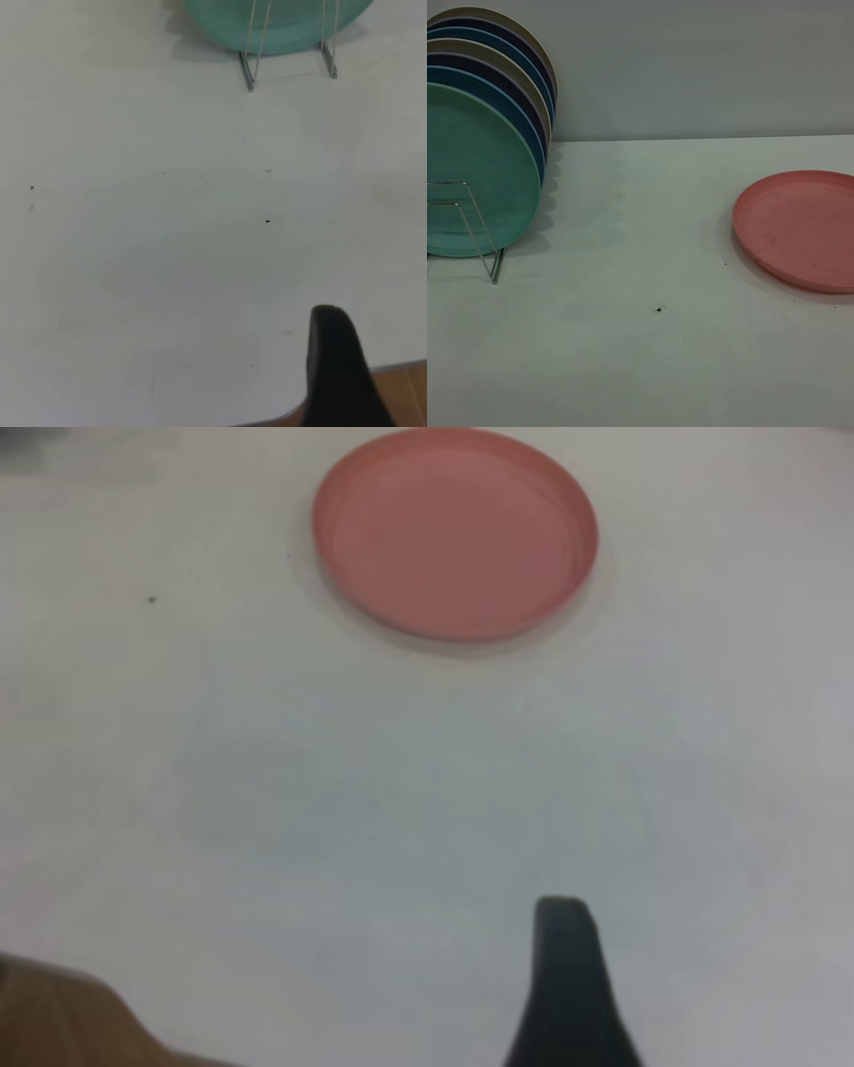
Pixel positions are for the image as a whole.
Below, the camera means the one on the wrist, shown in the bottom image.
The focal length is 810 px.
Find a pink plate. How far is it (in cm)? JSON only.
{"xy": [455, 529], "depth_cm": 58.4}
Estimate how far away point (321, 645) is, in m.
0.533
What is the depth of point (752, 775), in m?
0.498
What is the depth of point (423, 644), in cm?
53.8
